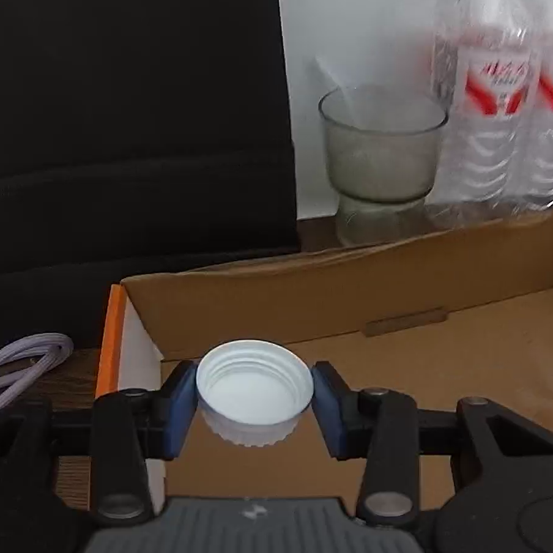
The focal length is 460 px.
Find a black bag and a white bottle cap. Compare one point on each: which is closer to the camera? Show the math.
Black bag: at (44, 95), depth ~ 18.7 cm
White bottle cap: at (254, 389), depth ~ 13.0 cm
Compare the depths: 13.0 < 18.7
Closer to the camera: white bottle cap
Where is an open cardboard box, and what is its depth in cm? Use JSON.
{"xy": [319, 303], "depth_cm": 25.7}
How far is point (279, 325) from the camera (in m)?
0.266
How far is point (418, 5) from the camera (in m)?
0.265
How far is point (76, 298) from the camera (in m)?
0.265
